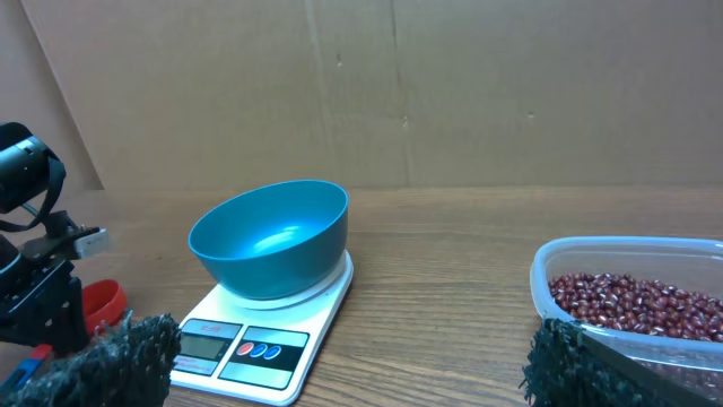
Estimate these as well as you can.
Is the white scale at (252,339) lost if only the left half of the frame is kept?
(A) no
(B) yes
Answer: A
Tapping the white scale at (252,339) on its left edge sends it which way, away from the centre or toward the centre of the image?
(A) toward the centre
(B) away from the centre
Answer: A
